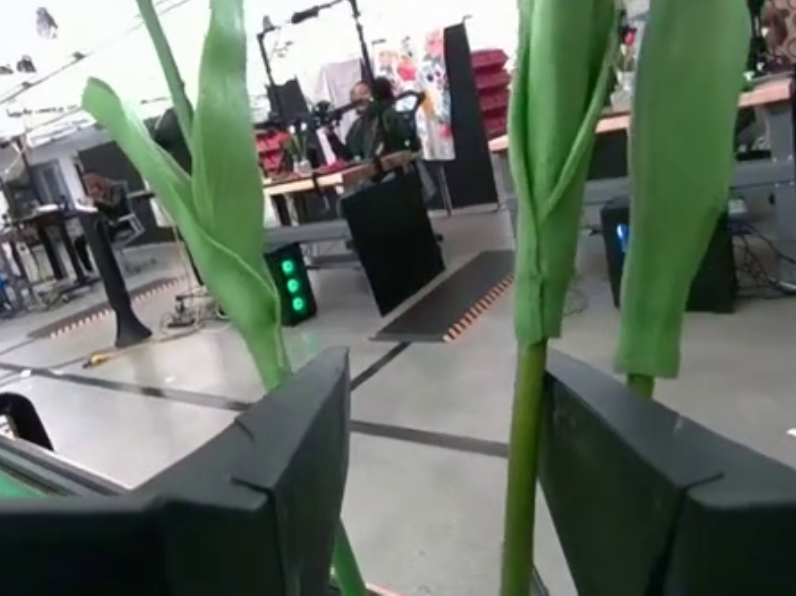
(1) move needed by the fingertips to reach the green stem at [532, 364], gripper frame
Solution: 1.5 cm right / 0.8 cm up / 1.3 cm back
